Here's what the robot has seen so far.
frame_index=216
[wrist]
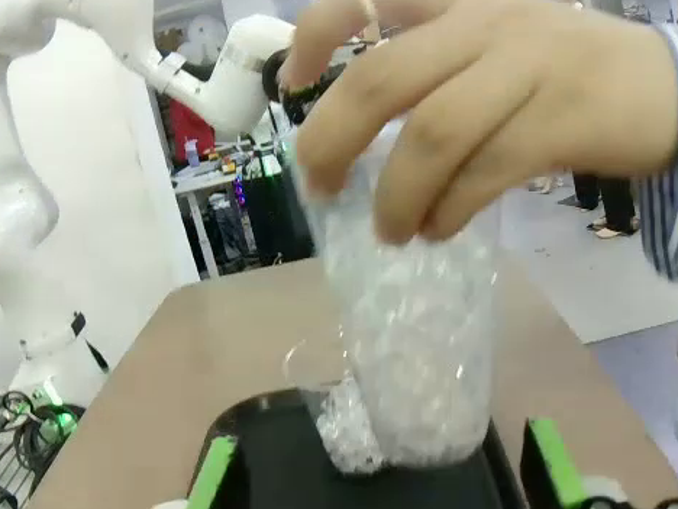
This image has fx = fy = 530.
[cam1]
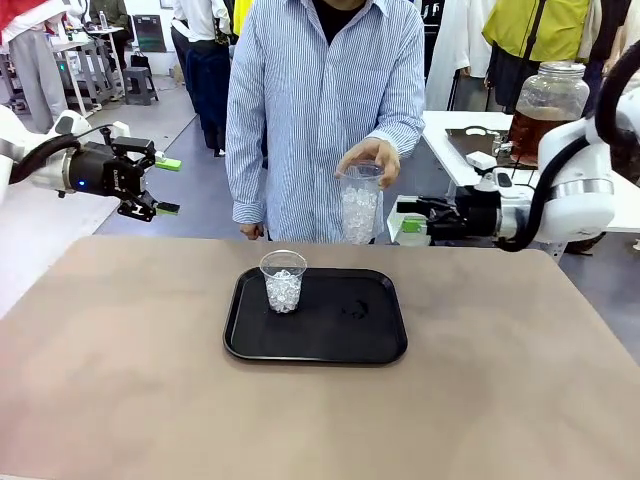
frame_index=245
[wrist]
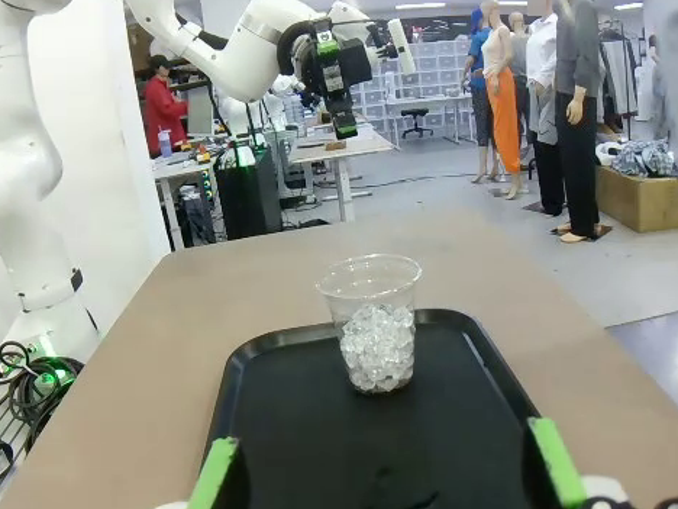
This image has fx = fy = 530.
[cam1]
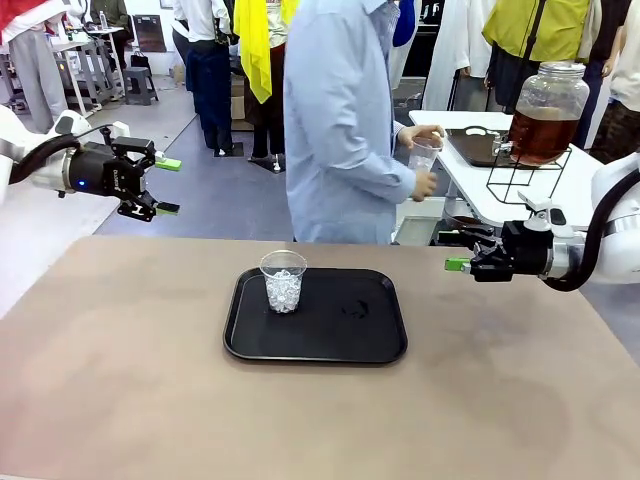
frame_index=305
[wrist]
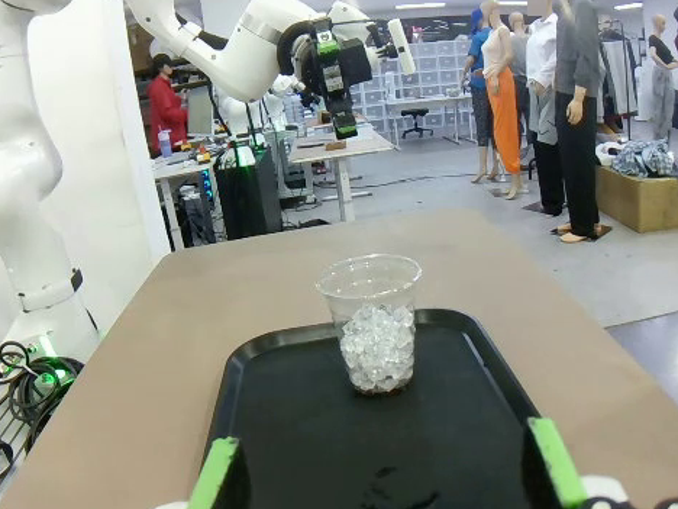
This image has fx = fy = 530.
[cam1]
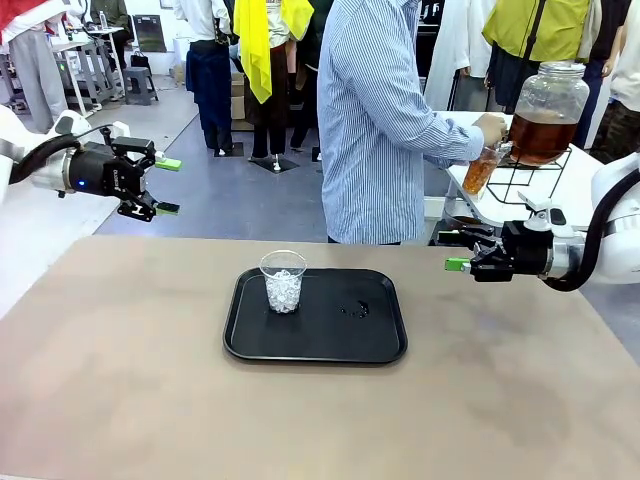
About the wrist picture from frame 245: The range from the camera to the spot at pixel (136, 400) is 49.3 centimetres.
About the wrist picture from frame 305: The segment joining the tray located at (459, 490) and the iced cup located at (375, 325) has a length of 15.0 centimetres.
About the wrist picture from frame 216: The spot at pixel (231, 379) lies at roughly 59.4 centimetres from the camera.
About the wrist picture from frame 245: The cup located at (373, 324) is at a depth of 42.0 centimetres.
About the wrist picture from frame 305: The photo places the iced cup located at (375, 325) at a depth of 41.9 centimetres.
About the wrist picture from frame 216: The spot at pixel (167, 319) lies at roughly 82.2 centimetres from the camera.
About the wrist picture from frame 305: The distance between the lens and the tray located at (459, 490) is 31.8 centimetres.
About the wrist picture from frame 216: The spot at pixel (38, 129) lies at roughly 165.4 centimetres from the camera.
